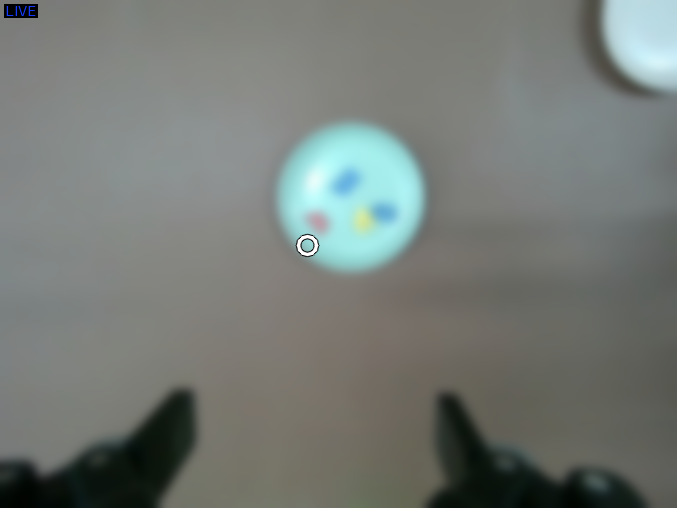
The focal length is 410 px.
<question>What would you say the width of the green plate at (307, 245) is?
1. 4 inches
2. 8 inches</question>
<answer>2. 8 inches</answer>
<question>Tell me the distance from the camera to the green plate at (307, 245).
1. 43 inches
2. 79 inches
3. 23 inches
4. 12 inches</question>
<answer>3. 23 inches</answer>
